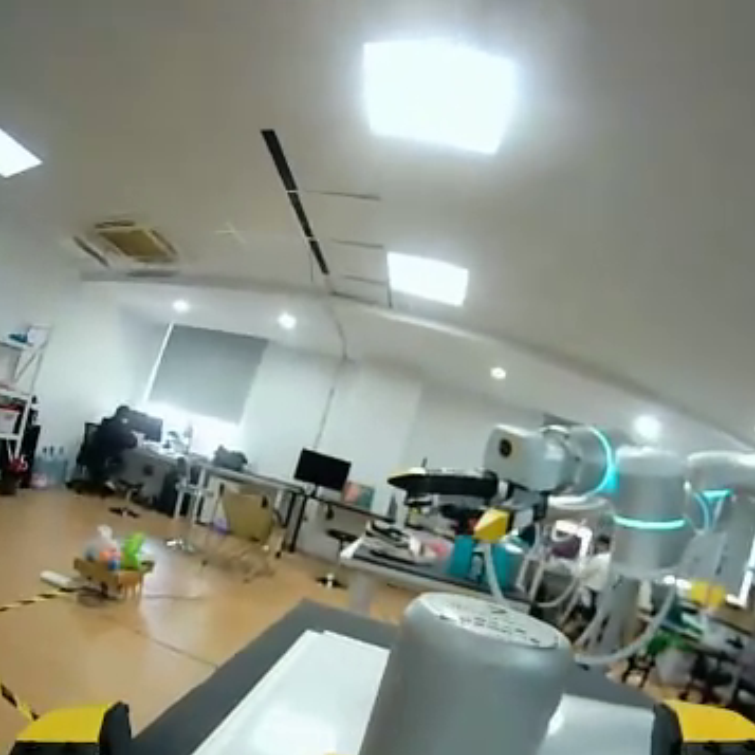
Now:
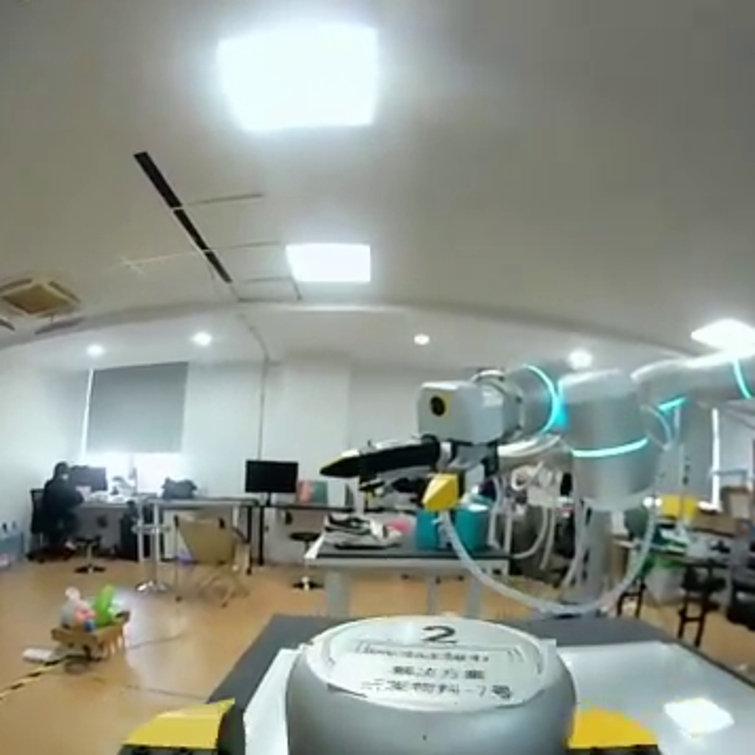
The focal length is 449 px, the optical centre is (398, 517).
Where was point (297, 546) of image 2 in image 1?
[331, 543]
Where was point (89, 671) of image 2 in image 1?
[102, 607]
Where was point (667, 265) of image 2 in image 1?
[748, 354]
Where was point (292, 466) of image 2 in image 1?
[345, 465]
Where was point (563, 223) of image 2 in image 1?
[657, 292]
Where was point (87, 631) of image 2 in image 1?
[110, 569]
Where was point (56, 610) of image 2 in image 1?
[83, 541]
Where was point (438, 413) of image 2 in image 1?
[504, 454]
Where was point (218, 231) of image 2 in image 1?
[327, 223]
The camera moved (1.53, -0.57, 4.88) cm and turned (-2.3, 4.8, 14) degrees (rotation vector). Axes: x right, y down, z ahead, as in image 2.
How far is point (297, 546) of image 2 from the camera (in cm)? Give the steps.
Same point in image 1: (331, 543)
Lens distortion: small
With the camera's turn undone = (331, 543) rotated by (2.3, -4.8, -14) degrees = (299, 546)
Parallax in x = 299 - 297 = 2 px, too small to triangulate
Depth by eye ≈ 494.7 cm
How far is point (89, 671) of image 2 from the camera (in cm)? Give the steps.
Same point in image 1: (102, 607)
Lens distortion: too large to triangulate
Depth by eye ≈ 184.2 cm
